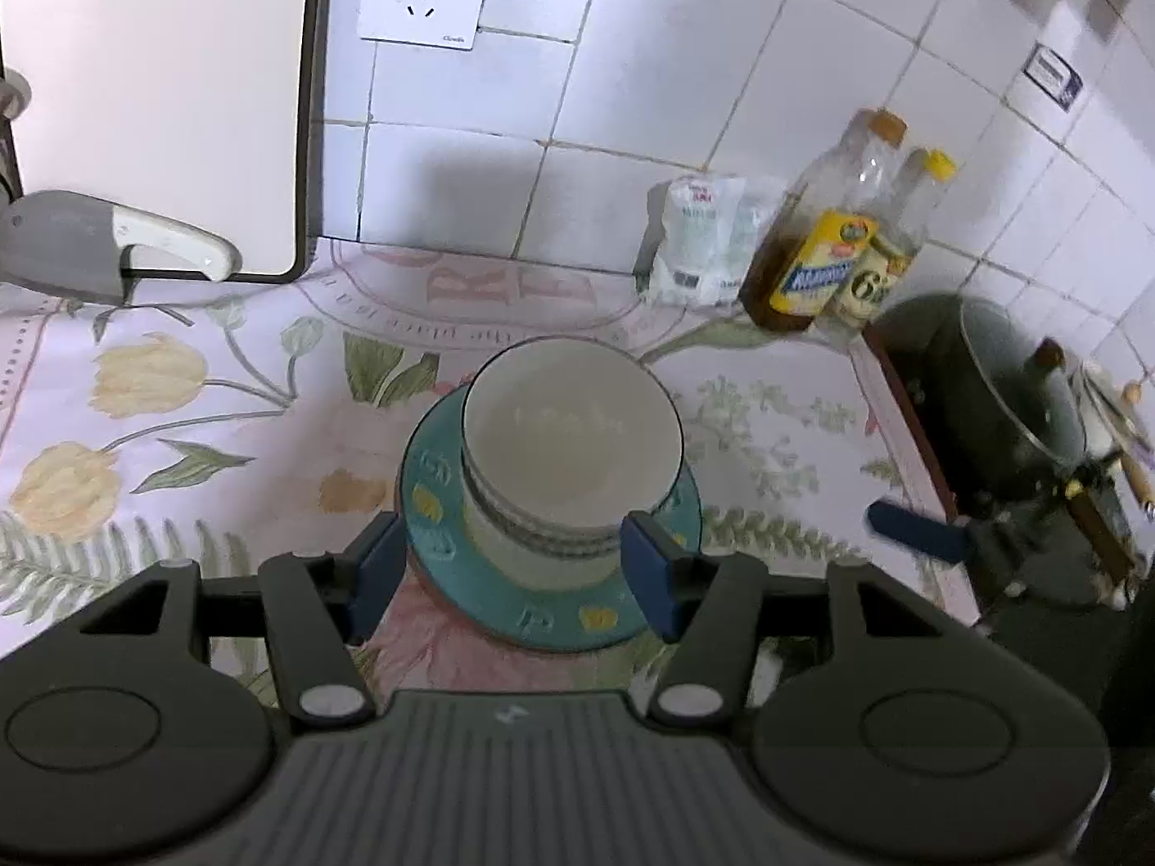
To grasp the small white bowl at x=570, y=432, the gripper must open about 11.1 cm.
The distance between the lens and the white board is 29.8 cm.
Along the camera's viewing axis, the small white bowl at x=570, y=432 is 31.1 cm out.
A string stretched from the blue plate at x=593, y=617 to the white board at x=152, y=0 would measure 49.1 cm.
